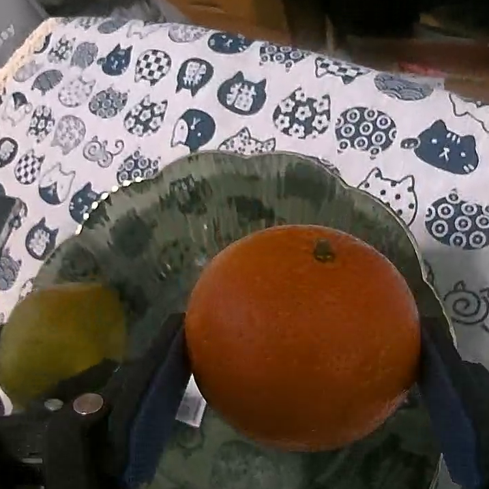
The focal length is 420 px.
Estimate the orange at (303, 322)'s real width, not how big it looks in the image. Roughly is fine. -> 6 cm
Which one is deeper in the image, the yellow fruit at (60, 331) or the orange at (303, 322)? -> the yellow fruit
